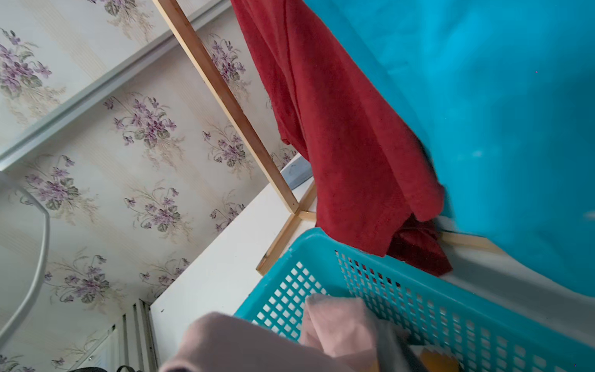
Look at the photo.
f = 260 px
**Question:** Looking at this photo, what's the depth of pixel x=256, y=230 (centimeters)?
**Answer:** 59.2 centimeters.

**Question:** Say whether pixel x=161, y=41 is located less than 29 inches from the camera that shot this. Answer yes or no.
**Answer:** Yes.

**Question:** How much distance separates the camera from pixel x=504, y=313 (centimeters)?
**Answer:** 18.5 centimeters.

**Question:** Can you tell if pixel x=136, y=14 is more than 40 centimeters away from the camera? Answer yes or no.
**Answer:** Yes.

